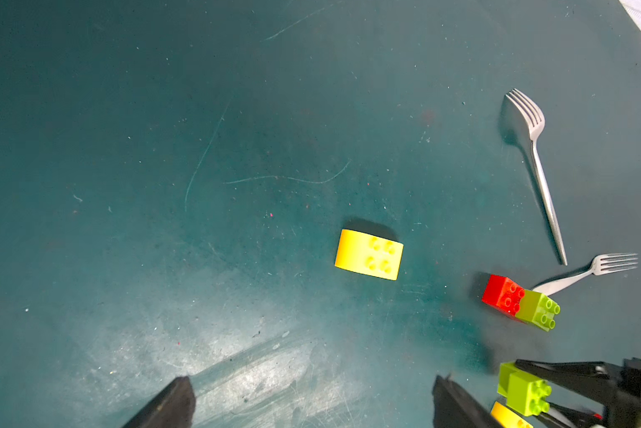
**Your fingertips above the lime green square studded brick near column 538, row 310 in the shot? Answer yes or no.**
no

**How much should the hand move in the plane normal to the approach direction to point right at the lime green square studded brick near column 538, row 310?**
right: 9.3 inches, down: 4.4 inches

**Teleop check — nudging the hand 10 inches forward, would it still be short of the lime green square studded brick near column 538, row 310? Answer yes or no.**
no

